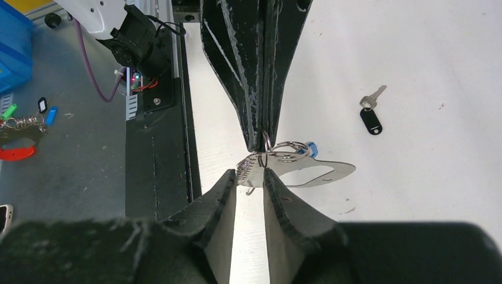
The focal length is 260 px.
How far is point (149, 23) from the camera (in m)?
0.450
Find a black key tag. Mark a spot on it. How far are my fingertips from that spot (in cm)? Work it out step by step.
Where the fingertips would meet: at (249, 174), depth ≈ 14.9 cm
Black key tag: at (368, 115), depth ≈ 40.8 cm
Ahead = object depth - fingertip depth = 40.8 - 14.9 = 25.9 cm
Right of the fingertips ≈ 18.9 cm
Down from the fingertips ≈ -6.4 cm
Distance = √(ahead² + right² + down²) = √(25.9² + 18.9² + (-6.4)²) = 32.7 cm
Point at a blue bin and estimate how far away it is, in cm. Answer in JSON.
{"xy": [16, 26], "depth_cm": 65.2}
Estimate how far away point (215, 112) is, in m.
0.483
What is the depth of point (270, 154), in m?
0.149
